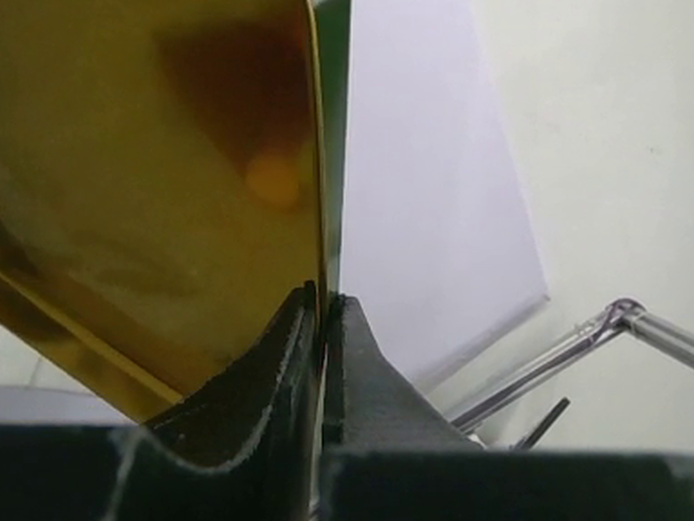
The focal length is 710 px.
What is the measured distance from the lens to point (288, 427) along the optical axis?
0.080 m

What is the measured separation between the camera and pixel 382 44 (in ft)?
2.913

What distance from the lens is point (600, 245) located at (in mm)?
1212

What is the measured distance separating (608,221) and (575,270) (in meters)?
0.100

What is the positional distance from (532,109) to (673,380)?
0.652 meters

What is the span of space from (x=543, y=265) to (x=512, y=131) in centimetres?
24.7

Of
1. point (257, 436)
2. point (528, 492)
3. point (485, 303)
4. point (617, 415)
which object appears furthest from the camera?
point (617, 415)

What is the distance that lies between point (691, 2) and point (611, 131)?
0.792 feet

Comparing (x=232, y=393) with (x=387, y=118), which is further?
(x=387, y=118)

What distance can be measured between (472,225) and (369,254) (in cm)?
17.9

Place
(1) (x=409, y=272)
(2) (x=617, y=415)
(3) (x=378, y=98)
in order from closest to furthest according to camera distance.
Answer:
(3) (x=378, y=98) < (1) (x=409, y=272) < (2) (x=617, y=415)

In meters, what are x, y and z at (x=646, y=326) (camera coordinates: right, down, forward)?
(0.446, 0.098, 1.053)

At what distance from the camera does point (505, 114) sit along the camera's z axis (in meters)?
1.026

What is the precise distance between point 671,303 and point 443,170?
623 mm

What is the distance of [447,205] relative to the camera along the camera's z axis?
3.372 feet

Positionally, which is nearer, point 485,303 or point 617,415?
point 485,303

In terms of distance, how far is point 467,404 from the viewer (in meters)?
1.143

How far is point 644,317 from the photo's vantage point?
42.08 inches

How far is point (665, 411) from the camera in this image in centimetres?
138.4

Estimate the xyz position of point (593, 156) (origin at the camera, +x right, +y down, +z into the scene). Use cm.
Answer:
(39.9, -16.9, 113.2)

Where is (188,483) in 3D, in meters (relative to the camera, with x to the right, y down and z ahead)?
(-0.010, 0.013, 0.044)

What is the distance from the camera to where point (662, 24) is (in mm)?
1098
